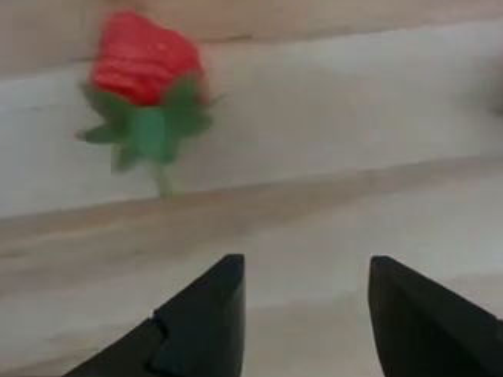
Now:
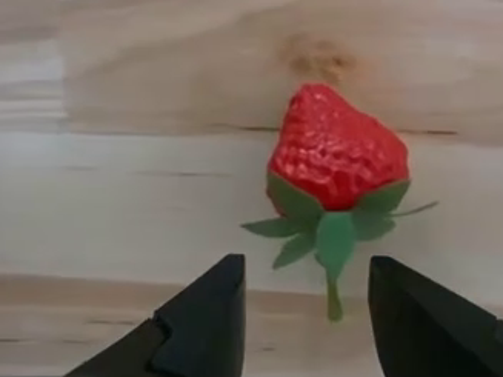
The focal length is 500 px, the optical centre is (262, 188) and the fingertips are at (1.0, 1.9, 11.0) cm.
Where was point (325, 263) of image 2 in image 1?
[147, 153]
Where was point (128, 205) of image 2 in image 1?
out of view
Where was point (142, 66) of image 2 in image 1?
out of view
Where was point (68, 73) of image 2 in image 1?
out of view
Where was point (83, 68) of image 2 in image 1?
out of view
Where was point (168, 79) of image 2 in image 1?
out of view
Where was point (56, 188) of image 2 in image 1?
out of view
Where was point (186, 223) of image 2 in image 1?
[43, 154]
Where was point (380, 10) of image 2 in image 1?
out of view
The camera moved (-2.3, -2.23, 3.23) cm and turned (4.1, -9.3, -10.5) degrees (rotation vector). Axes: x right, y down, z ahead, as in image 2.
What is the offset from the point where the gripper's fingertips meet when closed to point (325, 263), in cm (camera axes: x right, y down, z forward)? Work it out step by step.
In image 1: (147, 153)
Lens distortion: small
With the camera's turn undone = (147, 153) rotated by (-4.1, 9.3, 10.5) degrees = (235, 177)
Disparity in x = 235 - 325 = -90 px
Pixels from centre = 235 - 262 = -27 px
Depth = (focal length * move right - pixels from centre * move ahead) / disparity = (500 * (-2.3) - (-27) * 3.23) / (-90) = (-1150 - (-87.21)) / (-90) = -1062.79 / (-90) = 11.8 cm
Right of the camera = (x - centre x) * depth / focal length = (325 - 262) * 11.8 / 500 = 1.5 cm
Down from the camera = (y - centre y) * depth / focal length = (263 - 188) * 11.8 / 500 = 1.8 cm
Offset = (right, down, depth) - fingertips = (1.5, 1.8, 11.8) - (1.0, 1.9, 11.0) = (0.5, -0.1, 0.8) cm
Would closing now pinch that exact spot? maybe
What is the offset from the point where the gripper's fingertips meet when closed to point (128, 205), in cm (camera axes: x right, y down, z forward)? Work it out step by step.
In image 1: out of view, so can't triangulate
Depth ~ 15.7 cm
Right of the camera = (x - centre x) * depth / focal length = (128 - 262) * 15.7 / 500 = -4.2 cm
Down from the camera = (y - centre y) * depth / focal length = (205 - 188) * 15.7 / 500 = 0.5 cm
Offset = (right, down, depth) - fingertips = (-4.2, 0.5, 15.7) - (1.0, 1.9, 11.0) = (-5.2, -1.4, 4.7) cm
Would closing now pinch that exact spot? no
